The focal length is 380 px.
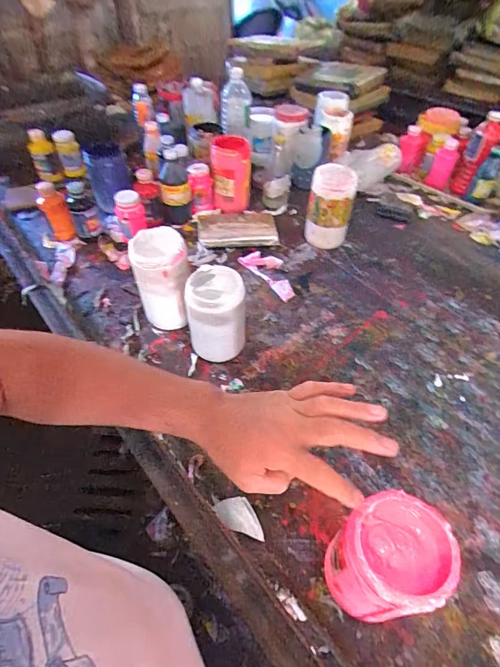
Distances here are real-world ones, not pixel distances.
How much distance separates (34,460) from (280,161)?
0.89 metres

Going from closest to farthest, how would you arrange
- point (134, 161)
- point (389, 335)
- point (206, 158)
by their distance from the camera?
point (389, 335) < point (206, 158) < point (134, 161)

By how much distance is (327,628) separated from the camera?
431mm

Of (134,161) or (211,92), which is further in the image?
(134,161)

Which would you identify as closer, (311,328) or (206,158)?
(311,328)

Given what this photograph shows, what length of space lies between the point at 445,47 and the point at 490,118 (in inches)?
26.94

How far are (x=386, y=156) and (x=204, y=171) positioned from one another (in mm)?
501

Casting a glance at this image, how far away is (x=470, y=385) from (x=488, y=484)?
17.0 centimetres

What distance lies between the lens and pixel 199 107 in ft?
3.52

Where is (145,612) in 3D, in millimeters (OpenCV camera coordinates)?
(-95, 253, 343)

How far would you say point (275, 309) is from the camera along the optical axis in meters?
0.76

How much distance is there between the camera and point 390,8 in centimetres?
143.2

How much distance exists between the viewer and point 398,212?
987mm

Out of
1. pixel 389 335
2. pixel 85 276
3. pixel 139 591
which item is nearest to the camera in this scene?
pixel 139 591

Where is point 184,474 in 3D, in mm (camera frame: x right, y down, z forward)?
(-92, 199, 532)

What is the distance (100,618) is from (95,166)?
878 millimetres

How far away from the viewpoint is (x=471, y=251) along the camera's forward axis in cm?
90.0

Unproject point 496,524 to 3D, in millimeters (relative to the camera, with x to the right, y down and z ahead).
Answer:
(326, 252, 499)

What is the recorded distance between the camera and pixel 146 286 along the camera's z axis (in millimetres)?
649

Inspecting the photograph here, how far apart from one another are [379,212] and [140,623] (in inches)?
38.75

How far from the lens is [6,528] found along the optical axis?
0.948ft

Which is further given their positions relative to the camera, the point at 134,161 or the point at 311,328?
the point at 134,161

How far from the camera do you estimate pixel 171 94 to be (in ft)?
3.45
